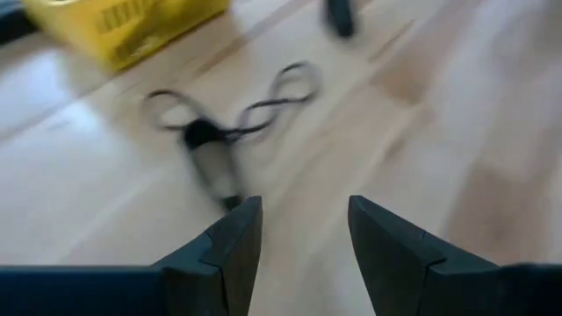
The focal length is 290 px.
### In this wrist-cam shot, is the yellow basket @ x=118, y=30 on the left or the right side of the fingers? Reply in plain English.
The yellow basket @ x=118, y=30 lies to the gripper's left.

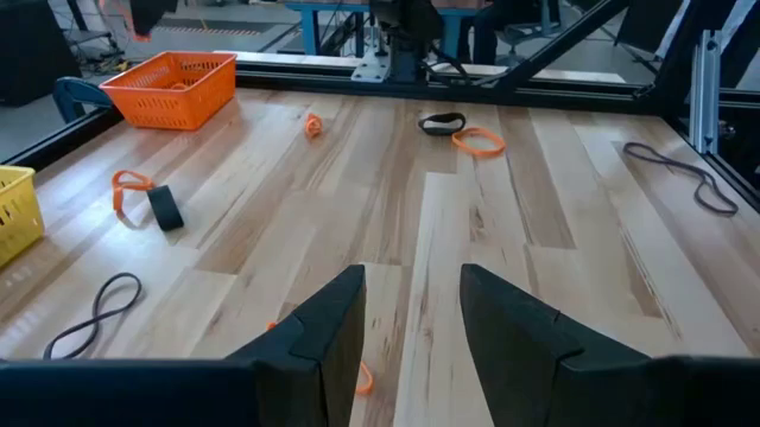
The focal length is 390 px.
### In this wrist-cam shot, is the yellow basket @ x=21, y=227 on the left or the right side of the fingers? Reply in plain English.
The yellow basket @ x=21, y=227 lies to the gripper's left.

